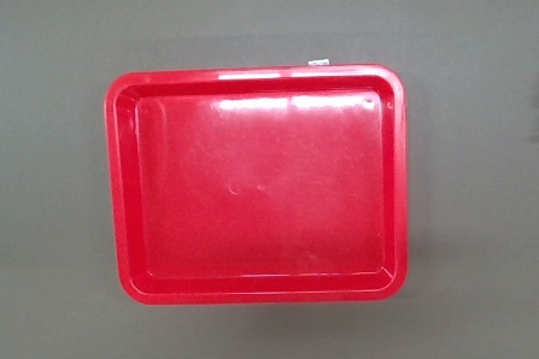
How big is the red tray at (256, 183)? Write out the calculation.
Physical span: about 33.4 cm
Edges: (111, 186), (406, 182)
Span in the image = sqrt((406 - 111)^2 + (186 - 182)^2) = 295 px
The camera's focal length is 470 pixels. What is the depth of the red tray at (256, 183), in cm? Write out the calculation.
Depth = focal length * physical span / span in the image = 470 * 33.4 / 295 = 53.2 cm
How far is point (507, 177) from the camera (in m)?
0.547
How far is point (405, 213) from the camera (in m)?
0.532
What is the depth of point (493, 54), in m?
0.526
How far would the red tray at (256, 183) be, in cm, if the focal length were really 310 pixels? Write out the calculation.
Depth = focal length * physical span / span in the image = 310 * 33.4 / 295 = 35.1 cm
